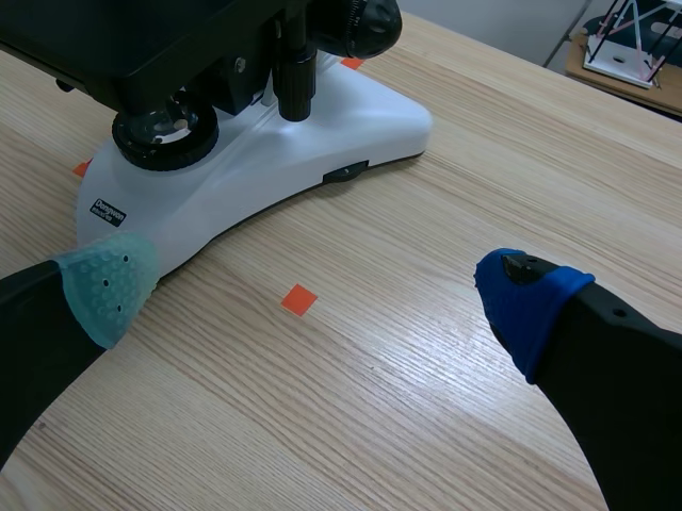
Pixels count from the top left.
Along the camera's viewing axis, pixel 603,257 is 35 centimeters out.
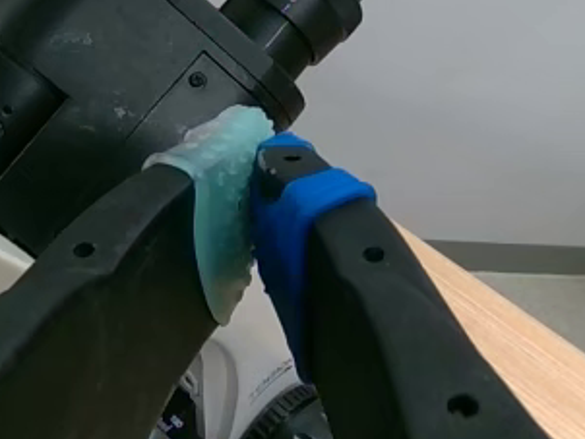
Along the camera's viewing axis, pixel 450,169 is 135 centimeters out.
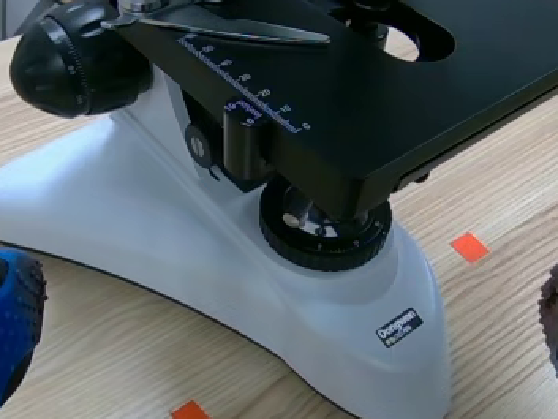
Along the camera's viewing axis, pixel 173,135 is 32 centimeters out.
